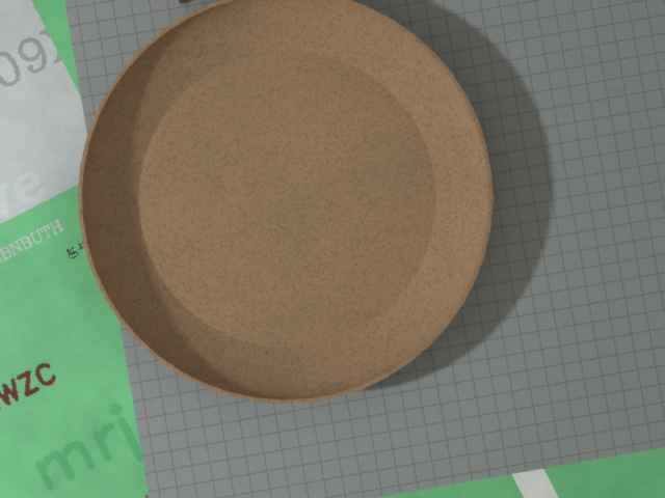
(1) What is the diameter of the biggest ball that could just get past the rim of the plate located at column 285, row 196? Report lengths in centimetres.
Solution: 18
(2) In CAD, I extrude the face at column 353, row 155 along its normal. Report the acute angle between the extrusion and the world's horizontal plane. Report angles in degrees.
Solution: 90
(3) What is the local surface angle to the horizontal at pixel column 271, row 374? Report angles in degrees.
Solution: 30
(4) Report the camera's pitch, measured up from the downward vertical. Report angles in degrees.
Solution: 1
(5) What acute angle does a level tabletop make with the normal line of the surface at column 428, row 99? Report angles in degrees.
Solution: 62
